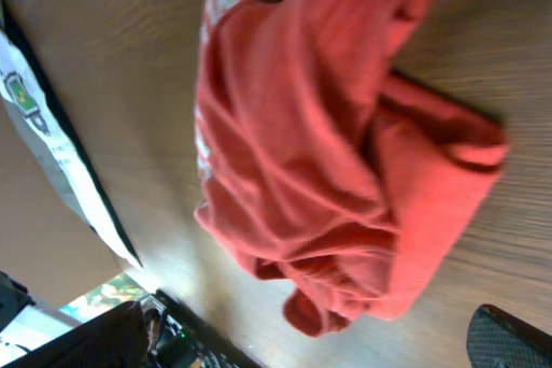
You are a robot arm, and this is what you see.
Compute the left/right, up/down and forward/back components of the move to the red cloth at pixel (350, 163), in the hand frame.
right 0.7 inches / up 0.7 inches / forward 2.9 inches

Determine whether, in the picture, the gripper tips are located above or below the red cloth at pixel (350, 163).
below

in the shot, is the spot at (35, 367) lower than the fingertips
yes

